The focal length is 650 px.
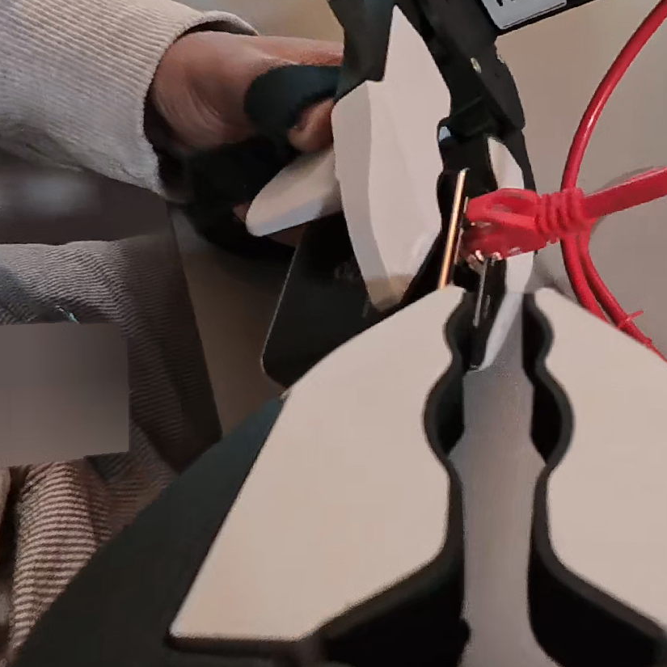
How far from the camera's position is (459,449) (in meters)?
0.215

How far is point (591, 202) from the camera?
138 millimetres

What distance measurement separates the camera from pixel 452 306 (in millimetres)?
118

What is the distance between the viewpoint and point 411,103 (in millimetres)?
167

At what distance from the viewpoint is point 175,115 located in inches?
9.52

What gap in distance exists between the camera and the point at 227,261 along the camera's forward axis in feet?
0.897

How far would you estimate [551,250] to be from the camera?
0.876 feet
